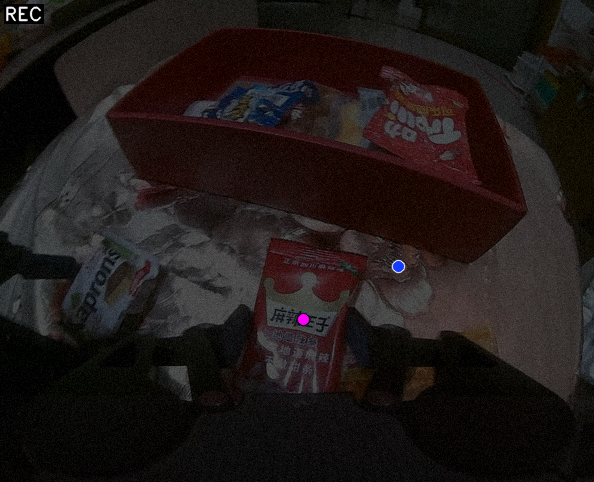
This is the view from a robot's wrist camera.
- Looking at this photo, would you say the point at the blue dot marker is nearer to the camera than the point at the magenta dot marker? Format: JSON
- {"result": false}
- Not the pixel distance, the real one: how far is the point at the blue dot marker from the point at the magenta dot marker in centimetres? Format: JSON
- {"result_cm": 8.1}
